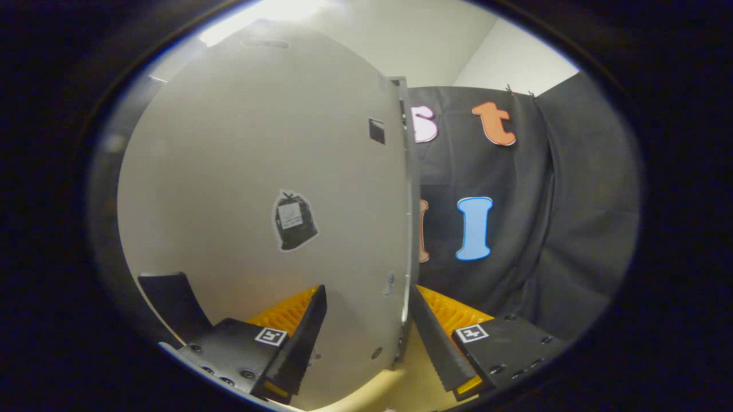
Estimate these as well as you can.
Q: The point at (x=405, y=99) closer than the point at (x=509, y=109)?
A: Yes
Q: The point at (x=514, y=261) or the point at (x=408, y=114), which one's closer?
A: The point at (x=408, y=114)
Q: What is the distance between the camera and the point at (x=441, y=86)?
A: 66.9 centimetres
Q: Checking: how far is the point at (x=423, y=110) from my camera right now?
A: 71.2 centimetres
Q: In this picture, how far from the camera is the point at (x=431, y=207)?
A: 73.6 centimetres
